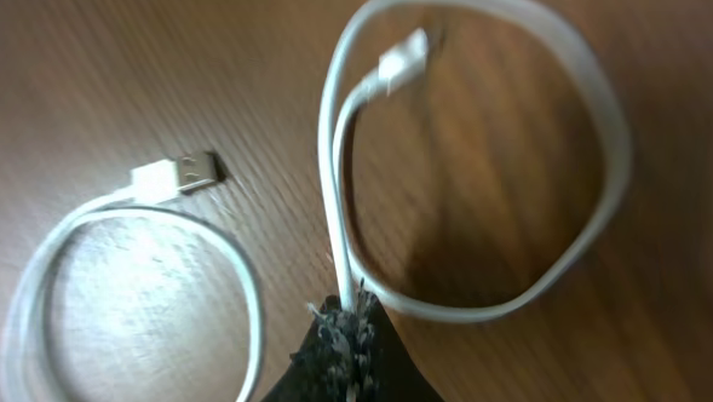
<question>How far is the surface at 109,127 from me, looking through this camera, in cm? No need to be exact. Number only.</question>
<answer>13</answer>
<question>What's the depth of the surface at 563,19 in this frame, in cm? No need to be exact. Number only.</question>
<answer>14</answer>
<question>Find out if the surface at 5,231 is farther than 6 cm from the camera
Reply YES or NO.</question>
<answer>YES</answer>
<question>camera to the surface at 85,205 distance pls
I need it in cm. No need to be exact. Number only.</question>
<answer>13</answer>
